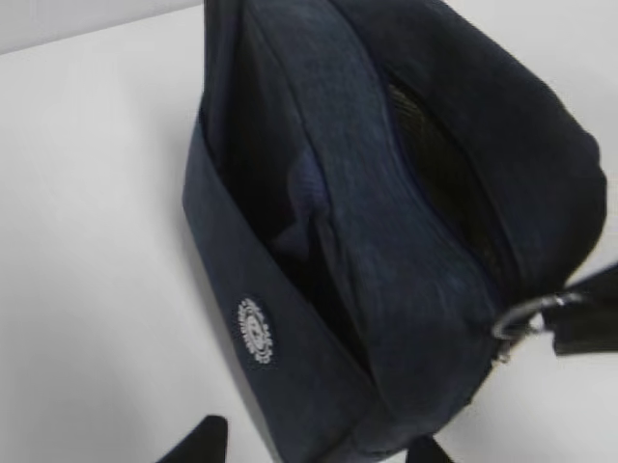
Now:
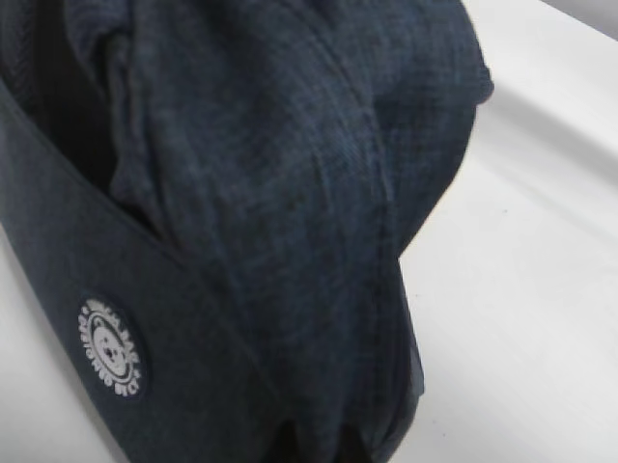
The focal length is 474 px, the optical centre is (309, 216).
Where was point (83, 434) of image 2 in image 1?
[219, 359]
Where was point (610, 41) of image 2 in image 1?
out of view
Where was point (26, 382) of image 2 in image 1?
[184, 318]
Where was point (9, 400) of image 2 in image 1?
[173, 328]
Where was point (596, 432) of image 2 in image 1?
[612, 433]
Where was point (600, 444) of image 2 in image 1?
[613, 443]
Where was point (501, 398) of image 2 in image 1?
[534, 392]
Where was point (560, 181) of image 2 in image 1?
out of view
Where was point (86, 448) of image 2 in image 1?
[221, 368]
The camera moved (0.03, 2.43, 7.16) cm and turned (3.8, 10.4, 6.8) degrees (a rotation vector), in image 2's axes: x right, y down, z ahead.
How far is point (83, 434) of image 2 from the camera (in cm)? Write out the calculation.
Match in image 1: (219, 359)
Lens distortion: small
Corrected for the turn = (219, 359) rotated by (-3.8, -10.4, -6.8) degrees = (144, 418)
Shift in x = 144 - 83 = 61 px
Pixels from centre = 144 - 309 = -165 px
Depth = (focal length * move right - pixels from centre * move ahead) / shift = (474 * 0.03 - (-165) * 7.16) / 61 = (14.22 - (-1181.4)) / 61 = 1195.62 / 61 = 19.6 cm
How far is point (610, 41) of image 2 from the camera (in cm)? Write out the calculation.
Match in image 1: out of view, so can't triangulate
Depth by eye ≈ 56.3 cm
